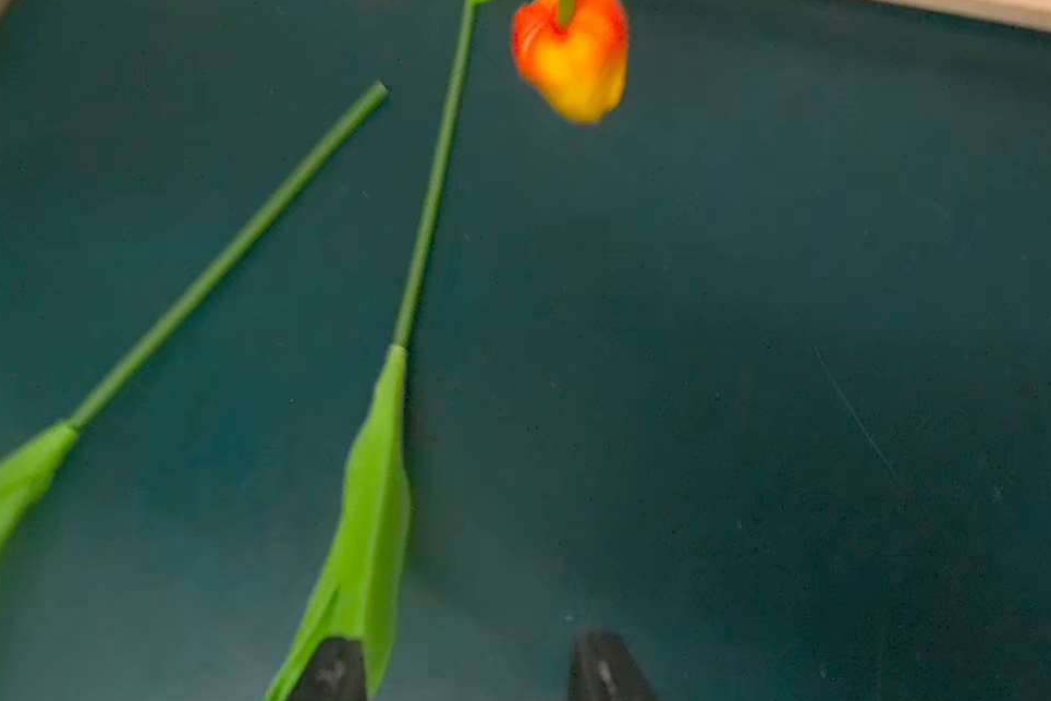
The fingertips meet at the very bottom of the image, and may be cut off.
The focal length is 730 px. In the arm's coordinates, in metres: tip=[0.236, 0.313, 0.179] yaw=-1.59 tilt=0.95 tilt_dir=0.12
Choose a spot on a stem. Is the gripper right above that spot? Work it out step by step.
Stem: pixel (374, 97)
Where the gripper would land: (541, 683)
Gap right in the picture ≈ -0.064 m
Gap up in the picture ≈ 0.223 m
Picture right, in the arm's axes = (cos(yaw), sin(yaw)) = (cos(-1.59), sin(-1.59)) = (-0.019, -1.000)
Picture up, in the arm's axes = (-sin(yaw), cos(yaw)) = (1.000, -0.019)
Move = gap right · picture right + gap up · picture up = -0.064 · (-0.019, -1.000) + 0.223 · (1.000, -0.019) = (0.224, 0.060) m
Target = tip + move = (0.236, 0.313) + (0.224, 0.060) = (0.460, 0.373) m
Length of the move = √(0.224² + 0.060²) = 0.232 m
Lined up (within 0.02 m)? 0.232 ≥ 0.02, so no
